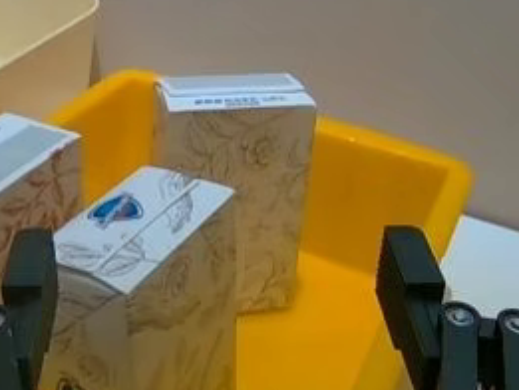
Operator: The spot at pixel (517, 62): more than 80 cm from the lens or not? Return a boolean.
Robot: false
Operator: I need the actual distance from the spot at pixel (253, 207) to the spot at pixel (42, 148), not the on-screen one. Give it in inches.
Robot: Around 4.0 in.
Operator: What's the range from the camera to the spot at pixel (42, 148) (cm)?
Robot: 25.6 cm from the camera.
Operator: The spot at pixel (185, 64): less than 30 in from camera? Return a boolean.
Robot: true
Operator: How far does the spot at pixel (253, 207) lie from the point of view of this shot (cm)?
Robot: Somewhere near 32.6 cm.
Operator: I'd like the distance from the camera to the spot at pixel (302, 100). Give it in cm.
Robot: I'd say 31.2 cm.
